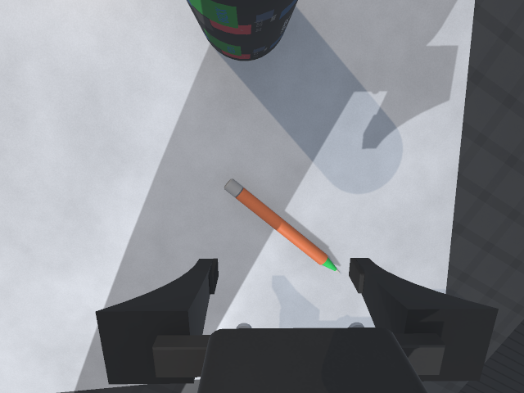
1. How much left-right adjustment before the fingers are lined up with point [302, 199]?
Right: 19 mm
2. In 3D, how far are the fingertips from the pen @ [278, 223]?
Roughly 63 mm
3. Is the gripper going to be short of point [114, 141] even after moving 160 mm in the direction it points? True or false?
False
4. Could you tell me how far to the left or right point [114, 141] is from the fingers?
Left: 108 mm
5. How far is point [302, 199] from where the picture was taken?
Roughly 216 mm
